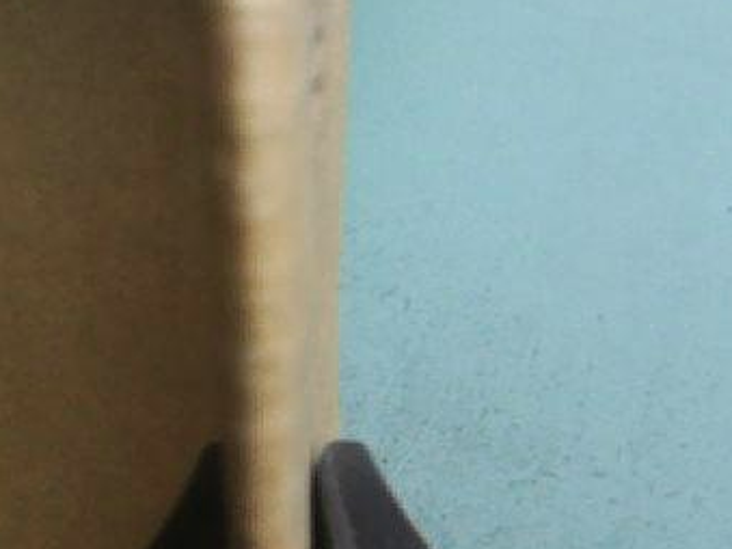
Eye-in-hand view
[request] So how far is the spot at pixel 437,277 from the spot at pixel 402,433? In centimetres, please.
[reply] ~7.5cm
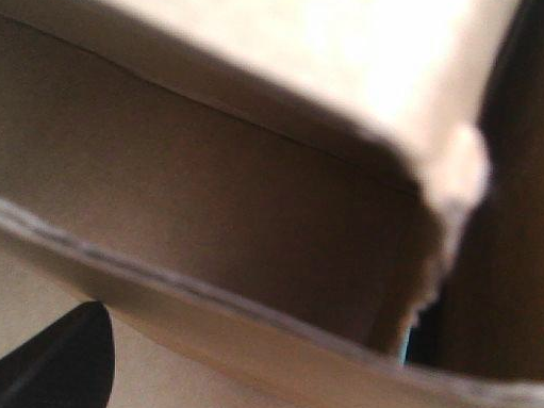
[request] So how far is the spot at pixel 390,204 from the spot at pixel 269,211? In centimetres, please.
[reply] ~5.5cm
